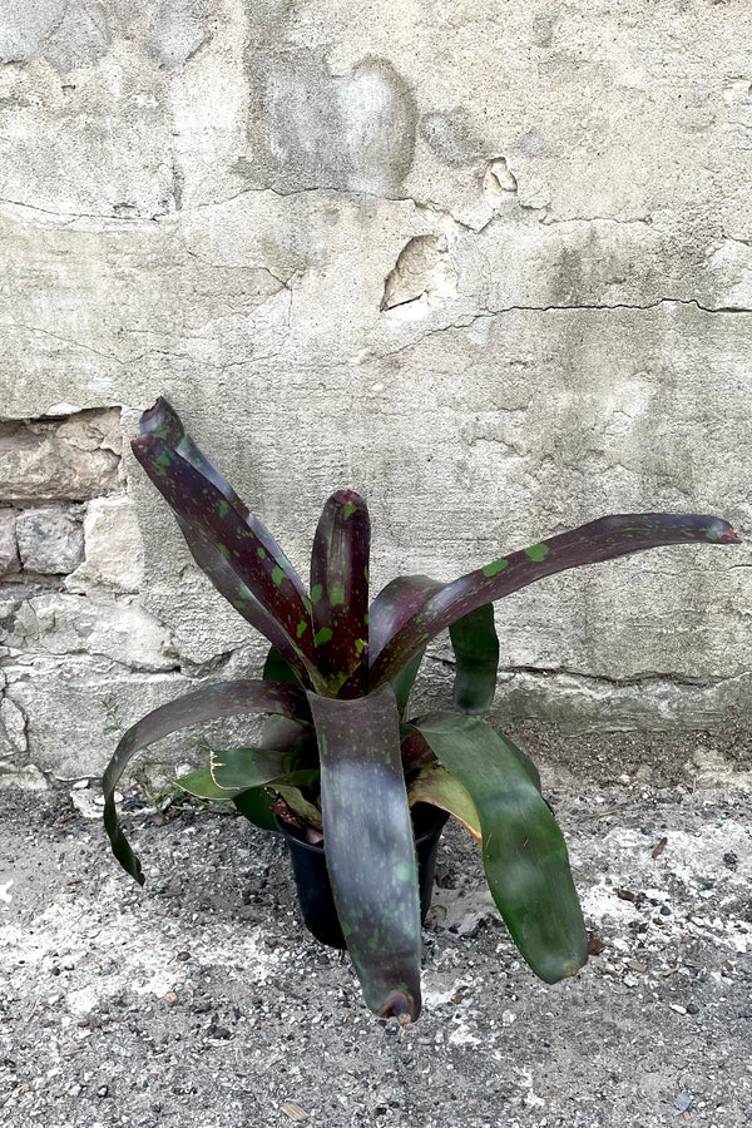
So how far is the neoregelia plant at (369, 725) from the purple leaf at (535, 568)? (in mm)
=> Roughly 196 mm in a straight line.
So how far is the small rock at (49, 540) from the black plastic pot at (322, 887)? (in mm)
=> Roughly 479 mm in a straight line.
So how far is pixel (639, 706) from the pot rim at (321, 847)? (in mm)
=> Roughly 445 mm in a straight line.
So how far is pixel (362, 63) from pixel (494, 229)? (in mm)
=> Roughly 204 mm in a straight line.
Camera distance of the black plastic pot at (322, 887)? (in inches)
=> 50.1 in or so.
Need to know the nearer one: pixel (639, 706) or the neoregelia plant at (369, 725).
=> The neoregelia plant at (369, 725) is closest.
